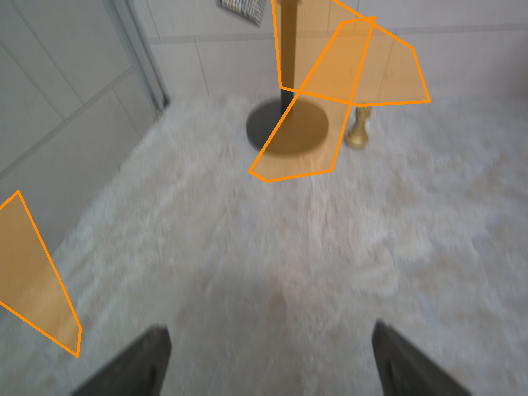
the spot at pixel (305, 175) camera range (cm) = 25
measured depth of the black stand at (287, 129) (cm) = 28
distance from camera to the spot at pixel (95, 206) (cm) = 25
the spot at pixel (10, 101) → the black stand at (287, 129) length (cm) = 29
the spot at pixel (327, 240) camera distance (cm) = 20
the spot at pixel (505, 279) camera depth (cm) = 16
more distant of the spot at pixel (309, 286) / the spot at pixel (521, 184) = spot at pixel (521, 184)
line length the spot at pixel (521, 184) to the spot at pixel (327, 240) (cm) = 21
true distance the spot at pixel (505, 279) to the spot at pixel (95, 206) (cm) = 39
